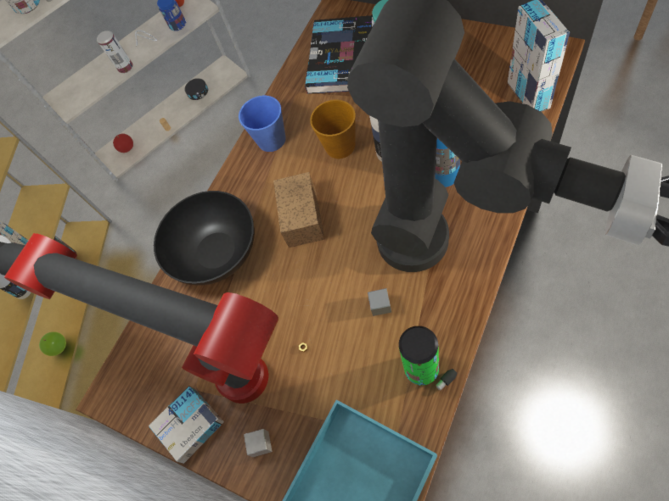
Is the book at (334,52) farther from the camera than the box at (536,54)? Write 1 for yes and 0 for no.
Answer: 1
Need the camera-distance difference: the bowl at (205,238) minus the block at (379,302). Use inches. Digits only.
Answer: 5.7
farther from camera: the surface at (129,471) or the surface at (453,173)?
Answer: surface at (453,173)
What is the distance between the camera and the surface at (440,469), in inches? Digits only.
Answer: 56.0
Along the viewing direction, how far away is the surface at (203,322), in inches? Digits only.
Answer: 22.1
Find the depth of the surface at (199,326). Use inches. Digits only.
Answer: 22.1
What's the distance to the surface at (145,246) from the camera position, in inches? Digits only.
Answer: 74.2
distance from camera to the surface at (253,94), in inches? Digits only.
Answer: 83.1
